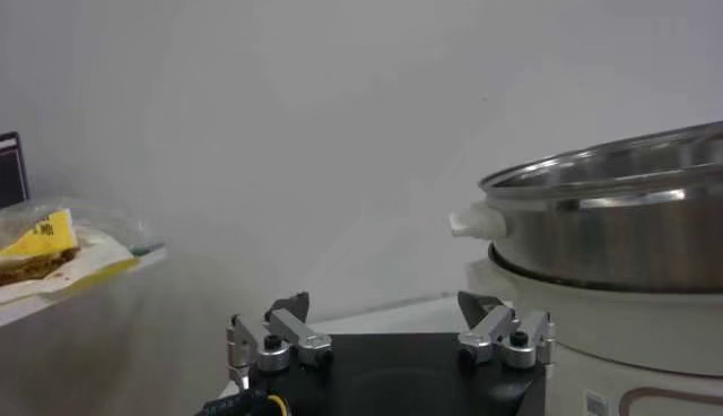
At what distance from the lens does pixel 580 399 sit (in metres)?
0.283

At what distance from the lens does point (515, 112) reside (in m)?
0.617

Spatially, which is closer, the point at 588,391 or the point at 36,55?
the point at 588,391

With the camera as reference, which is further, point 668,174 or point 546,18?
point 546,18

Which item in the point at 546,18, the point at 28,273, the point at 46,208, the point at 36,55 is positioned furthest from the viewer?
the point at 36,55

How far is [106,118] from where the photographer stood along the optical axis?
0.668m

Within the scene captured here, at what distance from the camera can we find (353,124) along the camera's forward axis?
641 millimetres

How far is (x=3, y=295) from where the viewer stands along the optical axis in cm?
38.6

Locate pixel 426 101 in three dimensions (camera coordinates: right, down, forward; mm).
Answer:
(103, -186, 626)

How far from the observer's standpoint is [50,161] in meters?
0.687

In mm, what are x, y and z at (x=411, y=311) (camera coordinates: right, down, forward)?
(81, 173, 644)

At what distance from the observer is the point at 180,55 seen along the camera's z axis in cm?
64.3

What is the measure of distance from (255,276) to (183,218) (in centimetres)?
17.3

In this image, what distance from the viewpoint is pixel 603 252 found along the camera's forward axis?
0.240 metres

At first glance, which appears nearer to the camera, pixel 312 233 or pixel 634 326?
pixel 634 326

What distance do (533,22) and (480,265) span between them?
17.80 inches

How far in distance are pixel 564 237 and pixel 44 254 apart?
1.816 feet

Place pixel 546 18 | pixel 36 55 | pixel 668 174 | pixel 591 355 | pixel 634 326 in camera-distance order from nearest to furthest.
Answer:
pixel 668 174 → pixel 634 326 → pixel 591 355 → pixel 546 18 → pixel 36 55

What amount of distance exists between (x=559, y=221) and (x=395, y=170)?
1.329ft

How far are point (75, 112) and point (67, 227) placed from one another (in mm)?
327

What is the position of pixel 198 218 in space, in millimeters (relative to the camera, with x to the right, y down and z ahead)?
(-312, 13, 690)

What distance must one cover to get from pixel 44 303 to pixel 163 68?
0.432 metres

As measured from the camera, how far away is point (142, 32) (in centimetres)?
64.1
